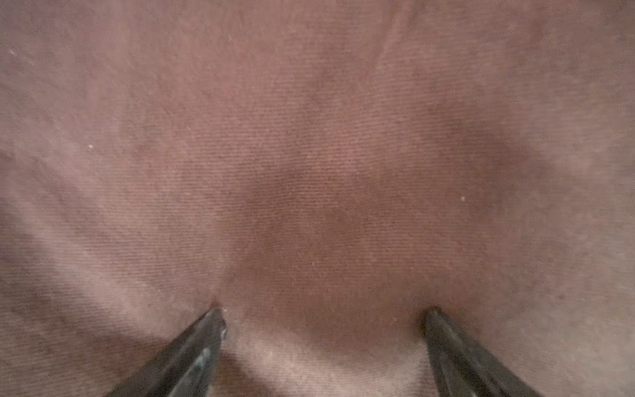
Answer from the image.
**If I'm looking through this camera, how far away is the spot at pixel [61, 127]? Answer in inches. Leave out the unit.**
3.4

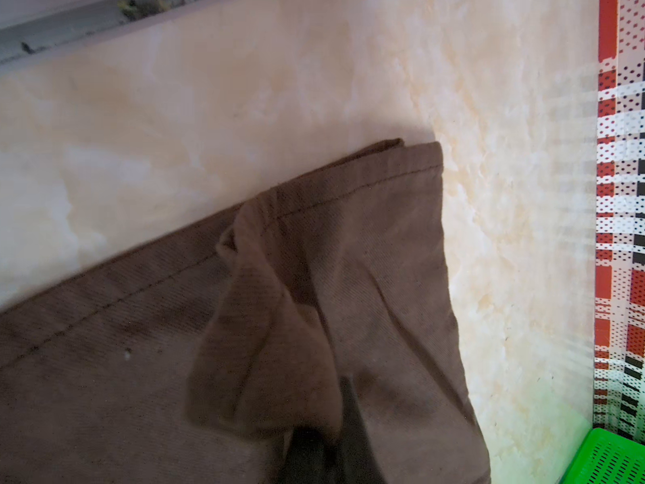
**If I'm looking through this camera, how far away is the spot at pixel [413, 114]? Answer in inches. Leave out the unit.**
6.4

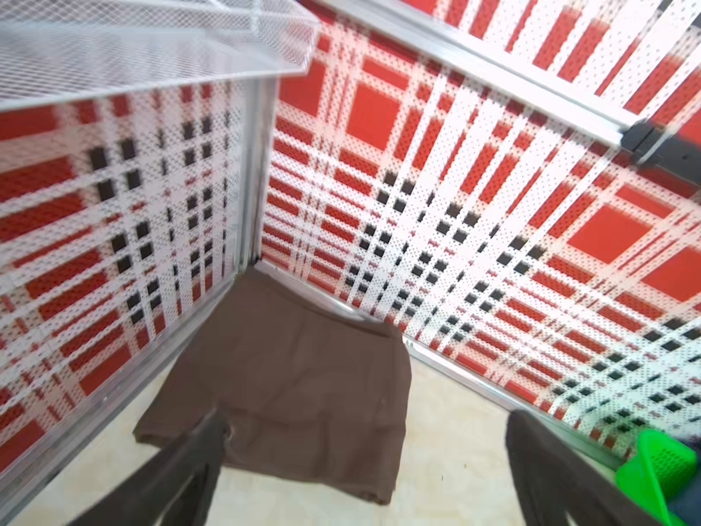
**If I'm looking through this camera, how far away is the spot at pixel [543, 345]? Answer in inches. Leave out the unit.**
21.2

